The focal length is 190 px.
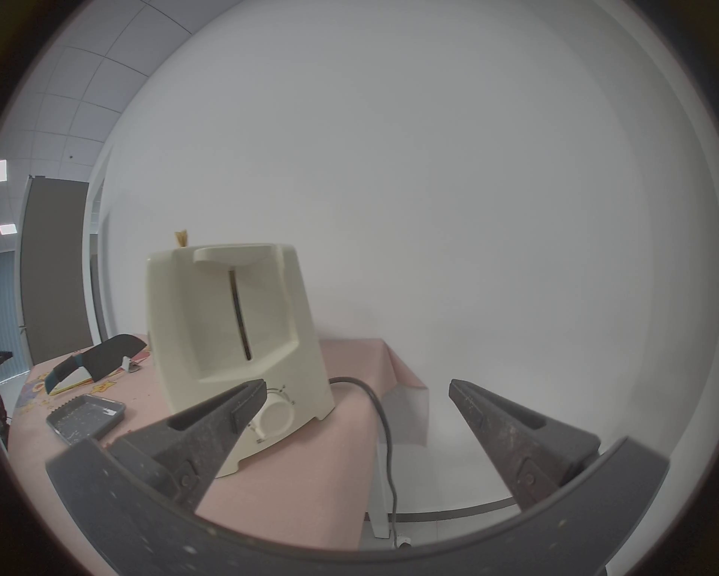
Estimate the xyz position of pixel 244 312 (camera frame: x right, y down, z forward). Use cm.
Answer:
(-8.2, 1.8, 12.5)

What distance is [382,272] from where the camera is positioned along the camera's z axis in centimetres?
34.7

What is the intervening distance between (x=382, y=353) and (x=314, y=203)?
0.304 m

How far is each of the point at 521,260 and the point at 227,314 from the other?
1.371ft

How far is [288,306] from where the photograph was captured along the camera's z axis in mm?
150

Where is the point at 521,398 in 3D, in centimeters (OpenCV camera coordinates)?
(34.6, 23.6, 30.2)

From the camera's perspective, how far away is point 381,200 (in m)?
0.329

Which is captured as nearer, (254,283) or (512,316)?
(254,283)

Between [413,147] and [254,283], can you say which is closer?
[254,283]

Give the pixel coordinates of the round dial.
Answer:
(270, 419)

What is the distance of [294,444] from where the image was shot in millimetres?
123

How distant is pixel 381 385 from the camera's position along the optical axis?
22.8 centimetres

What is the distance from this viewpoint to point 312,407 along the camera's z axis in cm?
15.0

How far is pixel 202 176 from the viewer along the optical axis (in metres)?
0.423

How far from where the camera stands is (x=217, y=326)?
0.109 m

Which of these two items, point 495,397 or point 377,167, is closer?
point 495,397

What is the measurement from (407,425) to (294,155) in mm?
645

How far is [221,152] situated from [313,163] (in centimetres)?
31.9
